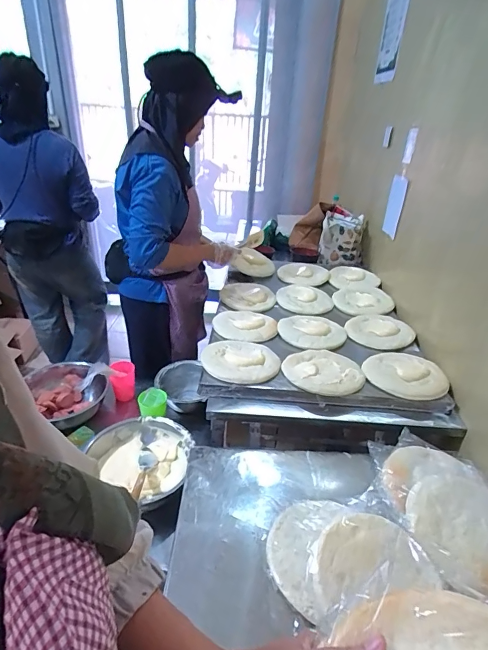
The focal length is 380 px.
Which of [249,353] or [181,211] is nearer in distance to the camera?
[249,353]

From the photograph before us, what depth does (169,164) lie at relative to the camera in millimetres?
1116

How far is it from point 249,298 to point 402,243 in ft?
1.902

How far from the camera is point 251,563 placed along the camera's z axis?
620 mm

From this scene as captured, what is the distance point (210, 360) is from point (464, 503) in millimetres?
613

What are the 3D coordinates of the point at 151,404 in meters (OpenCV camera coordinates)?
(-0.256, 0.219, 1.062)

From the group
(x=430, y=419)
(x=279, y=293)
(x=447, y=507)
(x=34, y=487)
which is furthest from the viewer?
(x=279, y=293)

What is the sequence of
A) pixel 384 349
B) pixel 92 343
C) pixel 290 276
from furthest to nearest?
1. pixel 92 343
2. pixel 290 276
3. pixel 384 349

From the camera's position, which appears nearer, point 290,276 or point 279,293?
point 279,293

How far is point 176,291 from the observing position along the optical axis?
129.9 centimetres

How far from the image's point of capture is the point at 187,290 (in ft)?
4.330

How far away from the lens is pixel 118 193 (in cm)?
114.3

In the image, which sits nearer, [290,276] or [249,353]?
[249,353]

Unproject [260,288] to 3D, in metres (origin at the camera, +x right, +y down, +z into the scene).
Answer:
(0.061, -0.133, 1.390)

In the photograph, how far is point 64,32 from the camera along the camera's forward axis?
7.244ft

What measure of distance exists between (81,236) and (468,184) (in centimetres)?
159.9

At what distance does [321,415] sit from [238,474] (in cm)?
23.9

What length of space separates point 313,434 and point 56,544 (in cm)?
85.8

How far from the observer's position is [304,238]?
203.6 cm

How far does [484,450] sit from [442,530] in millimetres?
283

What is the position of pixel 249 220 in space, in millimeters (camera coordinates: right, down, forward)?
(37, -674, 2477)

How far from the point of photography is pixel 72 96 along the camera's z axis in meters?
2.366

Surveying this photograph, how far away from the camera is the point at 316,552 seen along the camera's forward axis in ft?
1.987
